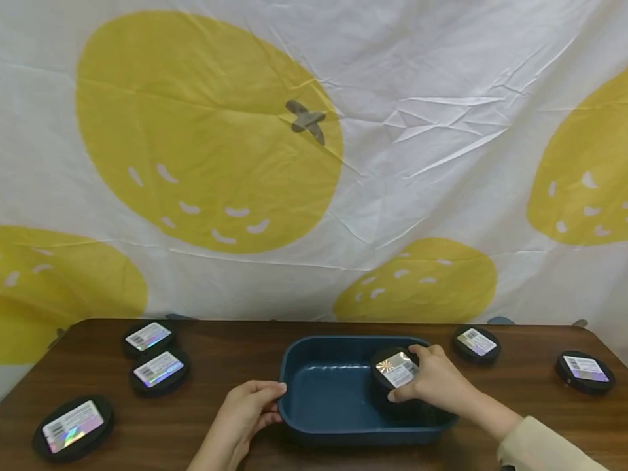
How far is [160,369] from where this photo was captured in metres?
0.528

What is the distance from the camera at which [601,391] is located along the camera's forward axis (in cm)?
50.4

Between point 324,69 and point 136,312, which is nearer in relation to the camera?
point 324,69

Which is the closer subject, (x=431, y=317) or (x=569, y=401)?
(x=569, y=401)

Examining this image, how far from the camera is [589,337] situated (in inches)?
24.24

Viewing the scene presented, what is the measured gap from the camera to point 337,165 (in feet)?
1.429

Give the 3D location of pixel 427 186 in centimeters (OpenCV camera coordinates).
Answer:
(15.5, -7.5, 45.0)

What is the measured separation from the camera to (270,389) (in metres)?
0.428

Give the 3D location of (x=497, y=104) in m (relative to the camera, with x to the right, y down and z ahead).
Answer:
(0.218, -0.172, 0.383)

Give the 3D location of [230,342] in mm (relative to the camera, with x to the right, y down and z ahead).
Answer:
(-149, 213, 622)

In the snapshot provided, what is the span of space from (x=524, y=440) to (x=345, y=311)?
0.358m

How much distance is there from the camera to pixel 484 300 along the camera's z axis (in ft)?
1.995

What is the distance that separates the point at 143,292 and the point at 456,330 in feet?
1.834

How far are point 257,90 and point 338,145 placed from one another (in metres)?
0.114

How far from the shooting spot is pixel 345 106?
393 millimetres

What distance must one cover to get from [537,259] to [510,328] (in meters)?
0.179

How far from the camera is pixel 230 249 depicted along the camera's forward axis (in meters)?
0.511

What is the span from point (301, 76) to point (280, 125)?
0.207 ft

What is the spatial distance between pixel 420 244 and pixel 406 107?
0.741 ft

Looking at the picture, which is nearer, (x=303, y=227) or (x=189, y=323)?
(x=303, y=227)

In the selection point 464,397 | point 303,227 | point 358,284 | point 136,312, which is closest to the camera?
point 464,397

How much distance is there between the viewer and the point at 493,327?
2.086ft

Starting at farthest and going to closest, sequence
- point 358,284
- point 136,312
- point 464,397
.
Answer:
1. point 136,312
2. point 358,284
3. point 464,397
